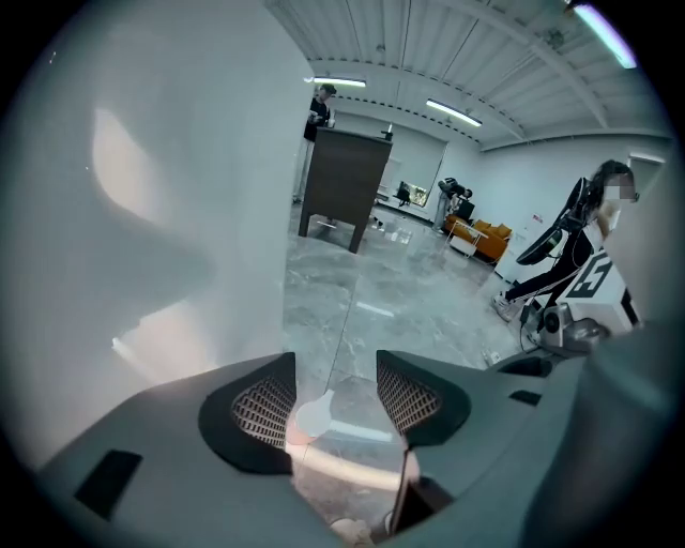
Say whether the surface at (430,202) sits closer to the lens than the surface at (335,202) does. No.
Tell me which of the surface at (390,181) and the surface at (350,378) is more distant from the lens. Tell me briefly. The surface at (390,181).
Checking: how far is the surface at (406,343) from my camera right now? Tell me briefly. Somewhere near 0.576 meters.
